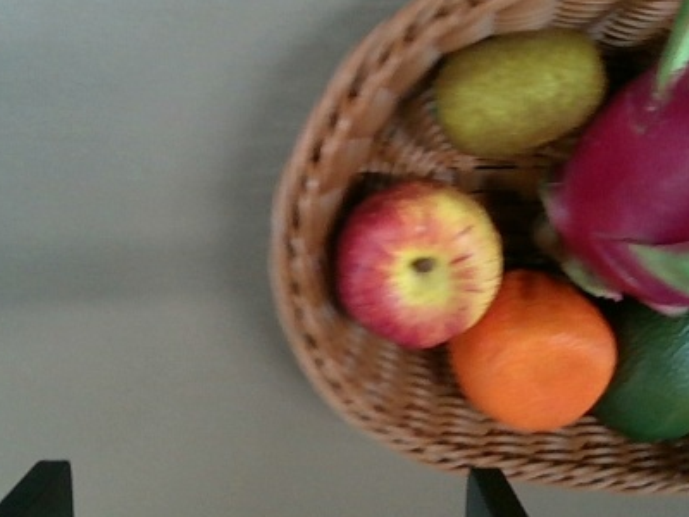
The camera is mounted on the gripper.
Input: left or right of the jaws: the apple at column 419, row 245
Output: right
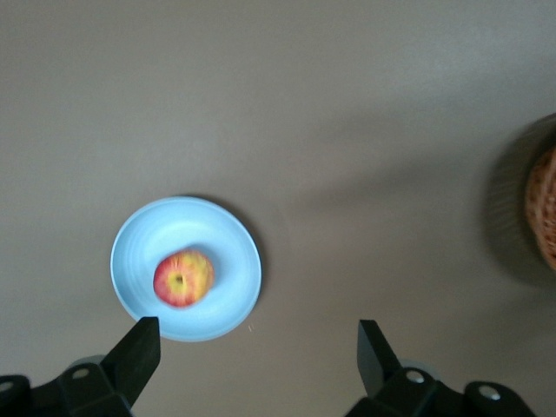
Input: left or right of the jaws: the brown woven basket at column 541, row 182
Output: right
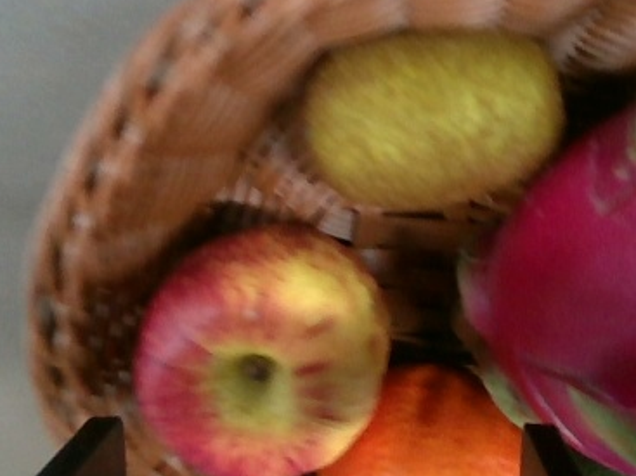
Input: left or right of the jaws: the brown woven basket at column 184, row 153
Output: left
